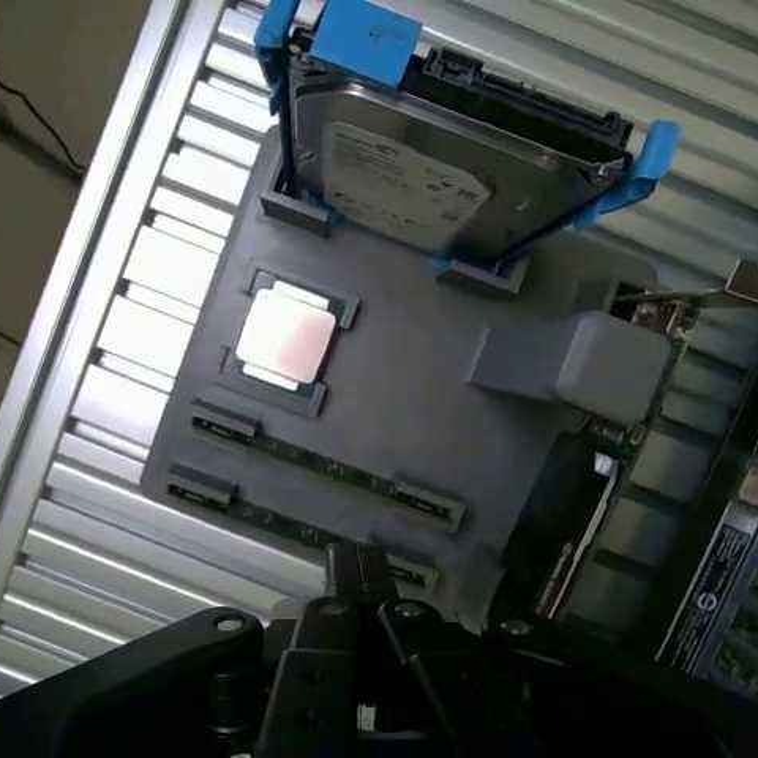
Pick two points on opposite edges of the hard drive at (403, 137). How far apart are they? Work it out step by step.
True size ~ 9.8 cm
Opposite edges: (290, 94), (583, 206)
Size in the image = sqrt((583 - 290)**2 + (206 - 94)**2) = 314 px
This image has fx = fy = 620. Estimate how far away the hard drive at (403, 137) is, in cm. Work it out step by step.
Depth = focal length * true size / size in the image = 620 * 9.8 / 314 = 19.4 cm
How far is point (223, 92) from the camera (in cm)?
32.5
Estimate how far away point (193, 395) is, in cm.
32.4
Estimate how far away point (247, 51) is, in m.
0.33
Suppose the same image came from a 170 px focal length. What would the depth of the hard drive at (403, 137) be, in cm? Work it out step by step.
Depth = focal length * true size / size in the image = 170 * 9.8 / 314 = 5.3 cm
